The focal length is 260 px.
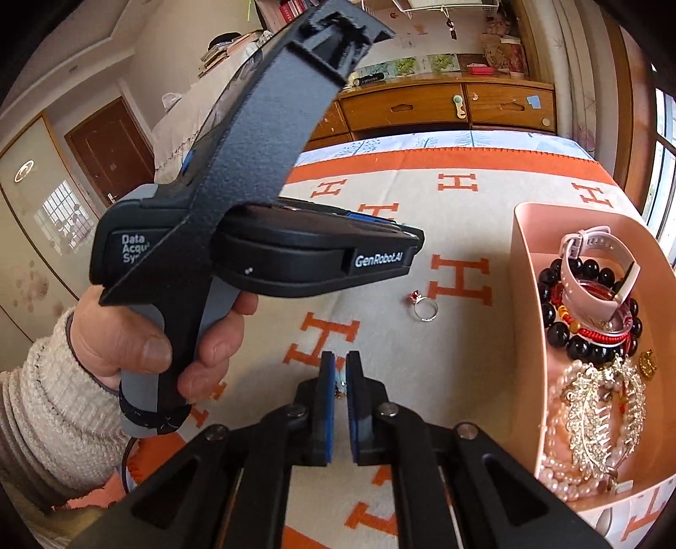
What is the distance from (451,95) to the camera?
637 mm

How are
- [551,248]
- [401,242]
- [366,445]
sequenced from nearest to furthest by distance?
[366,445] → [401,242] → [551,248]

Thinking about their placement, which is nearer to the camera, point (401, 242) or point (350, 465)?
point (401, 242)

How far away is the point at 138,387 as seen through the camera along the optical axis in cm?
8.4

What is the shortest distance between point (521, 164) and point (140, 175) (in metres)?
3.290

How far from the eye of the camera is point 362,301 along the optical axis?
0.187 meters

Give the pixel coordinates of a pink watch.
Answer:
(592, 270)

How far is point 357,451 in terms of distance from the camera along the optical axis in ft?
0.218

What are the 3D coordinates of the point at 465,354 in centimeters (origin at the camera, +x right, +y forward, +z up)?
(7.3, 13.4, -3.7)

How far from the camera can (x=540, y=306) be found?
8.7cm

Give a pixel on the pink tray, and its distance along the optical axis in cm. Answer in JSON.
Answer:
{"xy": [524, 270], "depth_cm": 11.2}

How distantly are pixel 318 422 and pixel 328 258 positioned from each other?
0.171 feet

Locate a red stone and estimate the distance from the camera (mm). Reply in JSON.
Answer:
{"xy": [423, 306], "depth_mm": 166}

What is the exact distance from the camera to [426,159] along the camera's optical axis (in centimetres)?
31.0

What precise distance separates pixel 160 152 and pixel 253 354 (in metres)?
2.318

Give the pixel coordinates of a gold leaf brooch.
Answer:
[600, 418]

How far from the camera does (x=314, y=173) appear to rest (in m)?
0.400

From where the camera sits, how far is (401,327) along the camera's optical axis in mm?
161

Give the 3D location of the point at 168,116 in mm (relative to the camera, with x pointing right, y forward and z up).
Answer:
(-1343, 1354, 1381)

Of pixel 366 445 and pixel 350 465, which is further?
pixel 350 465

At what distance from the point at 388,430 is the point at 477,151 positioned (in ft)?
1.220
